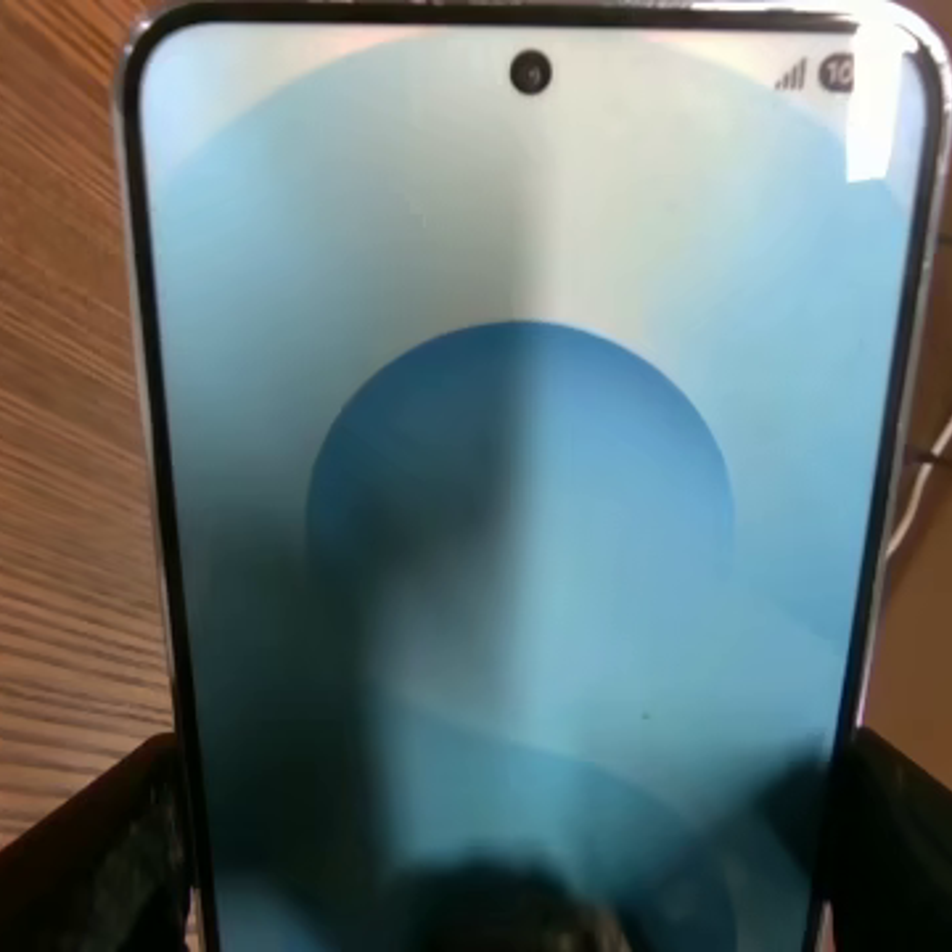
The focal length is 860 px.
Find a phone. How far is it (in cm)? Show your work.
Pixel: (530, 247)
Endpoints: (154, 477), (892, 477)
Apparent size = 892 − 154 = 738 px
Real size ≈ 6.8 cm
Distance from the camera = focal length × real size / apparent size = 860 × 6.8 / 738 = 7.9 cm
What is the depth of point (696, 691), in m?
0.084
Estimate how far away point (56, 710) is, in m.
0.268
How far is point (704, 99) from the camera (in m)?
0.072
